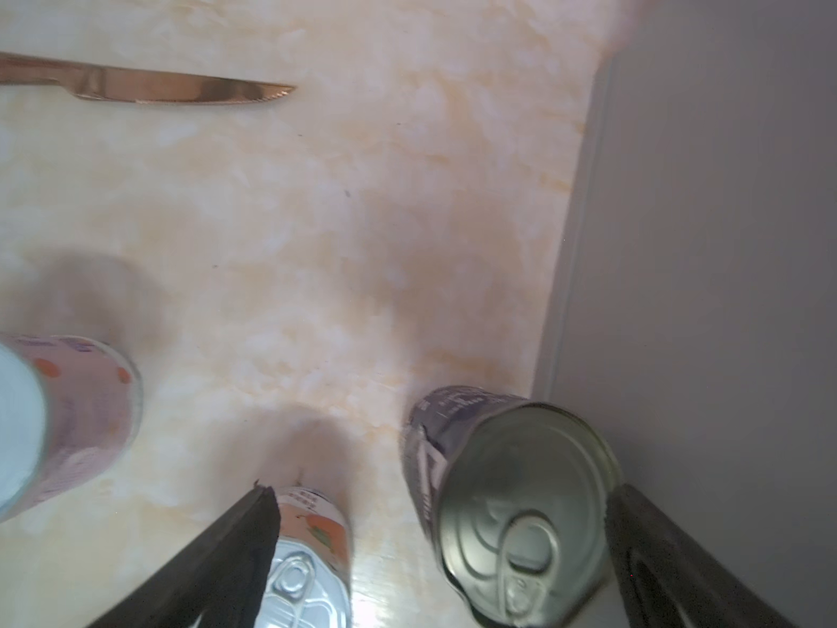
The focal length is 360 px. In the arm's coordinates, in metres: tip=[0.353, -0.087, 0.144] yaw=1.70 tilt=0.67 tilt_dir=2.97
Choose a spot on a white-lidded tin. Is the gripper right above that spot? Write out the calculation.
White-lidded tin: at (29, 403)
Where the gripper would land: (385, 431)
Gap right in the image: about -0.139 m
Gap up in the image: about 0.024 m
Image right, in the arm's axes = (cos(yaw), sin(yaw)) = (cos(1.70), sin(1.70)) = (-0.129, 0.992)
Image up, in the arm's axes = (-sin(yaw), cos(yaw)) = (-0.992, -0.129)
Move = gap right * image right + gap up * image up = -0.139 * (-0.129, 0.992) + 0.024 * (-0.992, -0.129) = (-0.006, -0.141) m
New position = tip + move = (0.353, -0.087) + (-0.006, -0.141) = (0.347, -0.228) m
Length of the move = sqrt((-0.006)^2 + (-0.141)^2) = 0.141 m
Lined up (within 0.02 m)? 0.141 >= 0.02, so no
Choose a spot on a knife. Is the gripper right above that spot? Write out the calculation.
Knife: at (129, 89)
Where the gripper would land: (385, 431)
Gap right in the image: about -0.154 m
Gap up in the image: about 0.188 m
Image right, in the arm's axes = (cos(yaw), sin(yaw)) = (cos(1.70), sin(1.70)) = (-0.129, 0.992)
Image up, in the arm's axes = (-sin(yaw), cos(yaw)) = (-0.992, -0.129)
Move = gap right * image right + gap up * image up = -0.154 * (-0.129, 0.992) + 0.188 * (-0.992, -0.129) = (-0.167, -0.177) m
New position = tip + move = (0.353, -0.087) + (-0.167, -0.177) = (0.186, -0.264) m
Length of the move = sqrt((-0.167)^2 + (-0.177)^2) = 0.243 m
Lined up (within 0.02 m)? 0.243 >= 0.02, so no
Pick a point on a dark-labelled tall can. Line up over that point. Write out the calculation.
Dark-labelled tall can: at (513, 472)
Where the gripper would land: (385, 431)
Gap right in the image: about 0.036 m
Gap up in the image: about 0.000 m
Image right, in the arm's axes = (cos(yaw), sin(yaw)) = (cos(1.70), sin(1.70)) = (-0.129, 0.992)
Image up, in the arm's axes = (-sin(yaw), cos(yaw)) = (-0.992, -0.129)
Move = gap right * image right + gap up * image up = 0.036 * (-0.129, 0.992) + 0.000 * (-0.992, -0.129) = (-0.005, 0.036) m
New position = tip + move = (0.353, -0.087) + (-0.005, 0.036) = (0.348, -0.051) m
Length of the move = sqrt((-0.005)^2 + 0.036^2) = 0.036 m
Lined up to begin with (within 0.02 m)? 0.036 >= 0.02, so no
